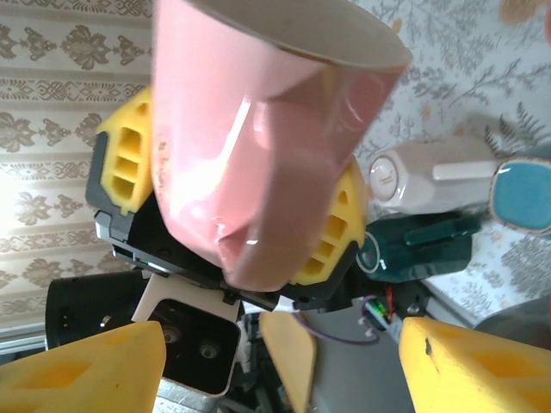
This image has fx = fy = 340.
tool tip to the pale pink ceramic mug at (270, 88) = 6.6 cm
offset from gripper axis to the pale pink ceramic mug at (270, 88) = 0.3 cm left, 6.3 cm up
